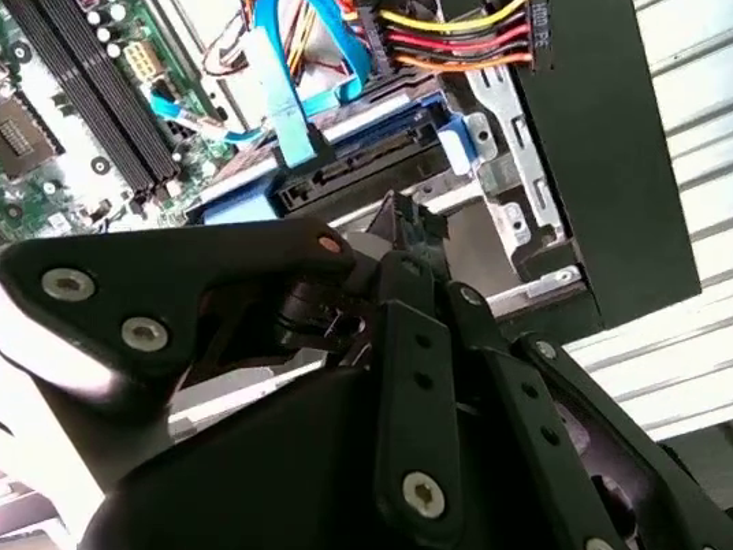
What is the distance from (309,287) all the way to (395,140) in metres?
0.101

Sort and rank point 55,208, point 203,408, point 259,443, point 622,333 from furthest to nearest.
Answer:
point 622,333, point 55,208, point 203,408, point 259,443

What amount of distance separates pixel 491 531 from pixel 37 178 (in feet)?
1.211

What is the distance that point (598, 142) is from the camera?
6.63 inches

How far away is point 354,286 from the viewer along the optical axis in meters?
0.115

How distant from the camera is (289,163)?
13.9 cm

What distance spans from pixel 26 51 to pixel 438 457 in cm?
34.9

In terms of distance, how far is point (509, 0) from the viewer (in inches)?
5.96

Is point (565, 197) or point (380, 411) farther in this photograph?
point (565, 197)

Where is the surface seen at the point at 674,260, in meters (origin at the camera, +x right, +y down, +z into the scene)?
(0.107, -0.005, 0.186)

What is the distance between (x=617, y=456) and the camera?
0.337ft

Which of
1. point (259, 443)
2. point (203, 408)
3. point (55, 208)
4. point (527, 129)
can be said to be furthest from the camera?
point (55, 208)

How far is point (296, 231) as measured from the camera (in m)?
0.111

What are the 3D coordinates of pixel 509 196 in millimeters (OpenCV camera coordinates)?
(52, -29, 196)

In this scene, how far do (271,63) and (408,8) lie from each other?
0.162 feet

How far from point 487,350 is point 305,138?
0.072 metres

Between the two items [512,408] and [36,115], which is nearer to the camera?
[512,408]

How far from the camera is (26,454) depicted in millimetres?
71

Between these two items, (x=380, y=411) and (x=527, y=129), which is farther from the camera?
(x=527, y=129)

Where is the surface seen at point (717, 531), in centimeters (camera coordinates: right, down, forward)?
(5.8, 4.2, 8.8)

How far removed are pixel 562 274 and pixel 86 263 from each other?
16.3 centimetres

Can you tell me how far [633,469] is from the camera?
0.326 feet

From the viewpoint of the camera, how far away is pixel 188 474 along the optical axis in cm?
6.2
